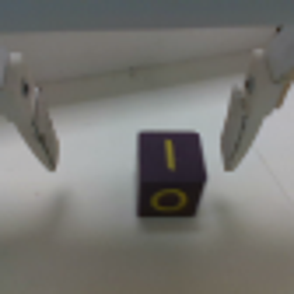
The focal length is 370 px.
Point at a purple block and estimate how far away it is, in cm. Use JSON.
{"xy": [173, 166], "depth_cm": 18.1}
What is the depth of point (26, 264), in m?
0.183
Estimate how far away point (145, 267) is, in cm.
18.5
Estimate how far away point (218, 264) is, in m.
0.188
